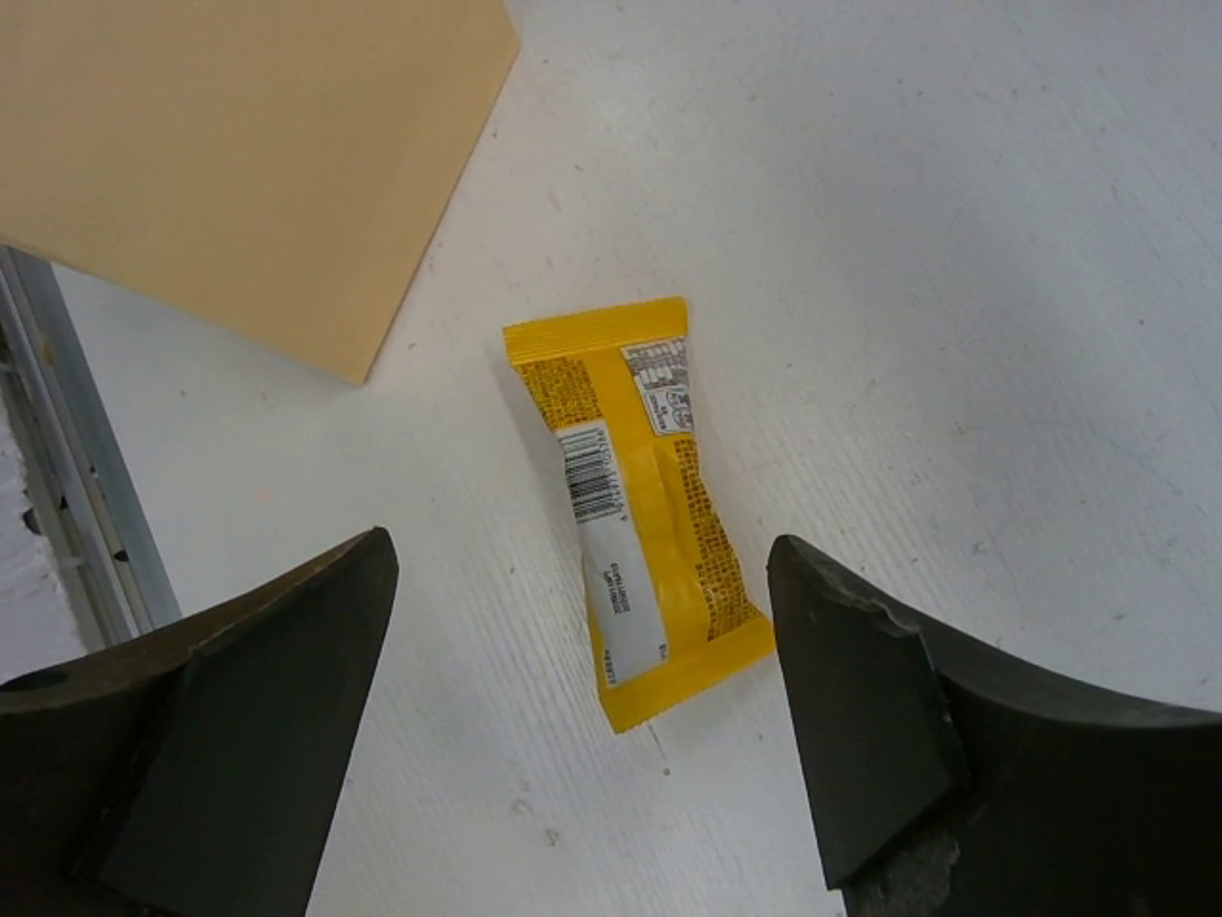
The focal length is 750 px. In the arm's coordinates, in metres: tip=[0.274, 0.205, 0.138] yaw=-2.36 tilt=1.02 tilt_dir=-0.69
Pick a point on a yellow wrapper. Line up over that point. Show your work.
Yellow wrapper: at (640, 516)
Going straight down, the gripper lands at: (635, 557)
Offset right in the image ≈ 0.001 m
Offset up in the image ≈ 0.013 m
Image right, in the arm's axes = (cos(yaw), sin(yaw)) = (cos(-2.36), sin(-2.36)) = (-0.710, -0.704)
Image up, in the arm's axes = (-sin(yaw), cos(yaw)) = (0.704, -0.710)
Move = offset right × image right + offset up × image up = 0.001 × (-0.710, -0.704) + 0.013 × (0.704, -0.710) = (0.008, -0.010) m
Goal = tip + move = (0.274, 0.205) + (0.008, -0.010) = (0.282, 0.195) m
Distance to move = √(0.008² + (-0.010)²) = 0.013 m
Already lined up (within 0.02 m)? 0.013 < 0.02, so yes
